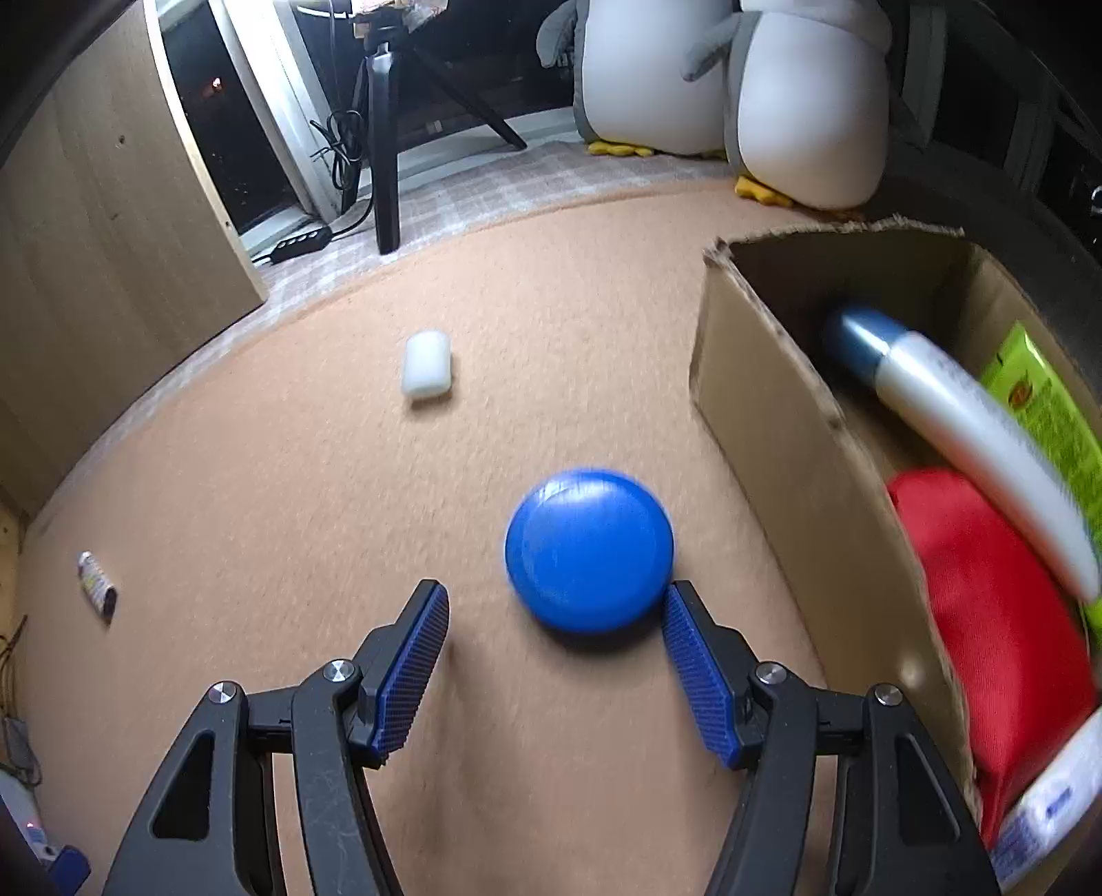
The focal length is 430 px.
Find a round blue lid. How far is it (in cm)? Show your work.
Pixel: (591, 540)
Opposite edges: (525, 602), (656, 500)
Apparent span = √((656 - 525)² + (602 - 500)²) = 166 px
Actual span ≈ 4.9 cm
Distance from the camera = focal length × actual span / apparent span = 430 × 4.9 / 166 = 12.7 cm
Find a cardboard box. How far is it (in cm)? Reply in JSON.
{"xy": [809, 443], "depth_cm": 8.2}
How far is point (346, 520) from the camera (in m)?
0.153
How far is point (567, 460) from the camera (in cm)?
15.1
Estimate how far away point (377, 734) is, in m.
0.062
